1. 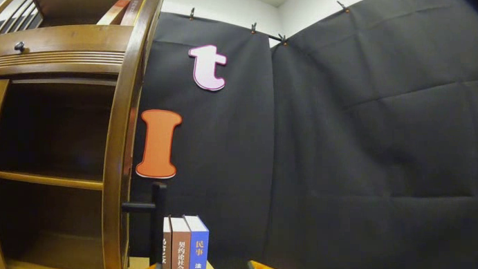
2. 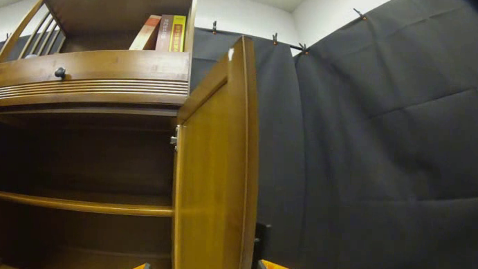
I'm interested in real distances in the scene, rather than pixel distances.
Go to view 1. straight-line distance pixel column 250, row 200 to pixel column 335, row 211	32.6 centimetres
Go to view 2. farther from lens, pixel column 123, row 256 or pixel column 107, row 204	pixel column 123, row 256
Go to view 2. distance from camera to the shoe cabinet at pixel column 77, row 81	31.0 centimetres
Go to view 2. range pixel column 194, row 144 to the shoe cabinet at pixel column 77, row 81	26.8 centimetres
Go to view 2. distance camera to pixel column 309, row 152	88.5 centimetres
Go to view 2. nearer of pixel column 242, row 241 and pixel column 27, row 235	pixel column 242, row 241
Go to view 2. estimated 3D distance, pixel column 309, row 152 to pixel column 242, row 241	81.7 centimetres
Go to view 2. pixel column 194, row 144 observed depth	25.8 centimetres
